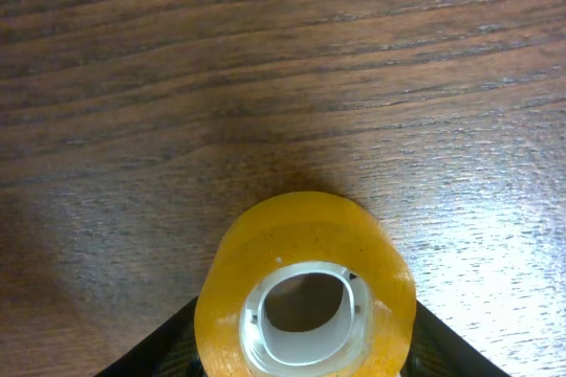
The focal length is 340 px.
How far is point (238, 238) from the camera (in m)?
0.075
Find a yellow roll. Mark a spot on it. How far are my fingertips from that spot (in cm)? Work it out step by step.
Where the fingertips would meet: pixel (305, 312), depth ≈ 9.5 cm
Yellow roll: pixel (304, 241), depth ≈ 7.1 cm
Ahead = object depth − fingertip depth = 7.1 − 9.5 = -2.4 cm
Right of the fingertips ≈ 0.0 cm
Down from the fingertips ≈ -2.4 cm
Total distance = √(ahead² + right² + down²) = √((-2.4)² + 0.0² + (-2.4)²) = 3.4 cm
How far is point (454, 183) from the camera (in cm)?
8.9
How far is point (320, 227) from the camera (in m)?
0.071
